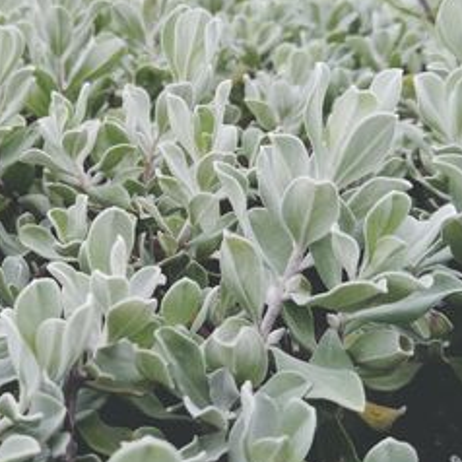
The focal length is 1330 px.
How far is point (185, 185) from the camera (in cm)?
79.3
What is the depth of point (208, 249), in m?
0.805
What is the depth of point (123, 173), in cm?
87.2
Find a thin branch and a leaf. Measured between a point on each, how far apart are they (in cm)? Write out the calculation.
Thin branch: at (280, 292), depth ≈ 71.9 cm
Leaf: at (327, 381), depth ≈ 68.2 cm
Offset across the image ≈ 4.7 cm
Depth offset = 71.9 − 68.2 = 3.7 cm
Distance = √(offset across the image² + depth offset²) = √(4.7² + 3.7²) = 6.0 cm
